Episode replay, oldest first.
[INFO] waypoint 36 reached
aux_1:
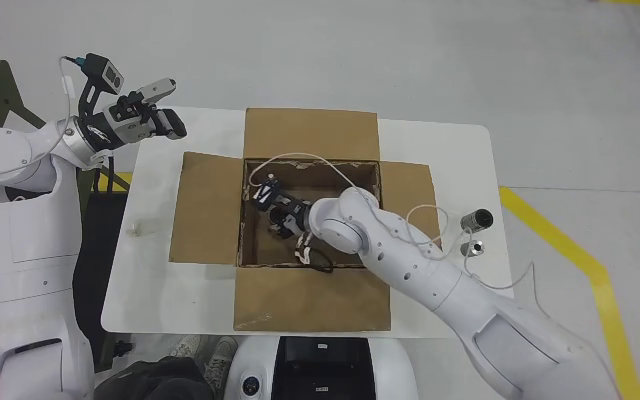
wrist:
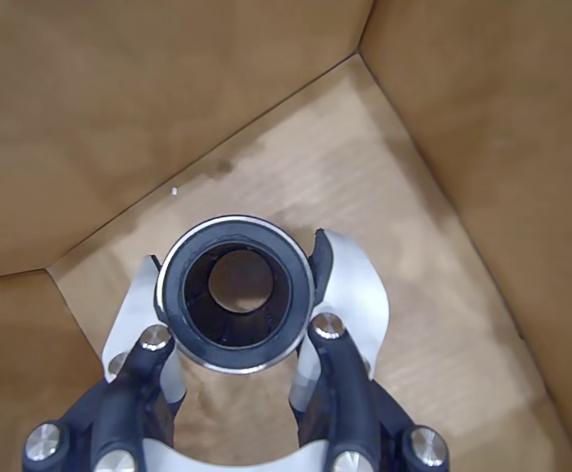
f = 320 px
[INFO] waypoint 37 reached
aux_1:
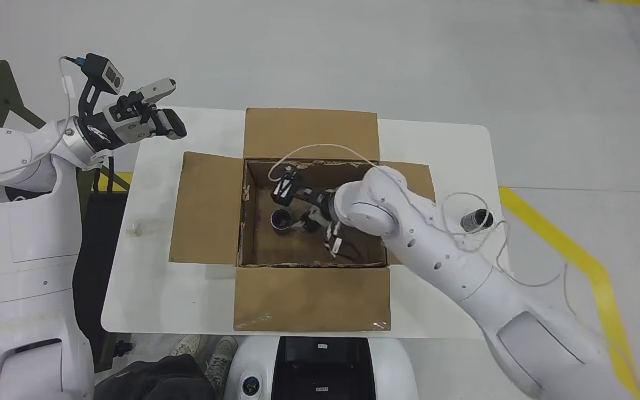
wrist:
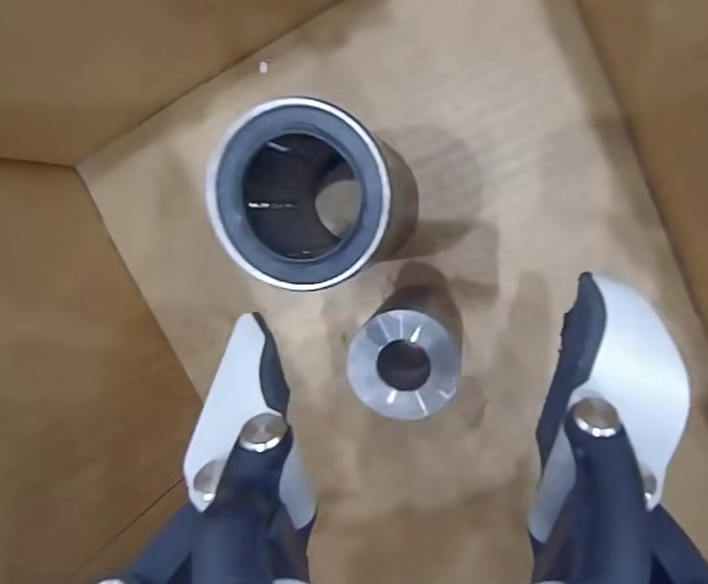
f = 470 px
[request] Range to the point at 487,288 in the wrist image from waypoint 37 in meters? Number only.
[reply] 0.188
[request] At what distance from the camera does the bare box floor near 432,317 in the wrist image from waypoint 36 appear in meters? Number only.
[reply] 0.170
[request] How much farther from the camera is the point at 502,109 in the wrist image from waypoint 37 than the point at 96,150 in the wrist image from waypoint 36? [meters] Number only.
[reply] 0.074
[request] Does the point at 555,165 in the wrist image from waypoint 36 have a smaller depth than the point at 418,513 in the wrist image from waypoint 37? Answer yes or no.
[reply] Yes
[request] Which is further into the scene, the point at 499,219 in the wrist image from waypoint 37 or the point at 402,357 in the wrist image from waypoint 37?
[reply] point at 499,219 in the wrist image from waypoint 37
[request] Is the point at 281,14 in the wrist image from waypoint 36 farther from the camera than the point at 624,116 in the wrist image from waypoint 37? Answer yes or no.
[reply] No
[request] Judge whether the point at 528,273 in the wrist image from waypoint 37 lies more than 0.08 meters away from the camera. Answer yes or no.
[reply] Yes
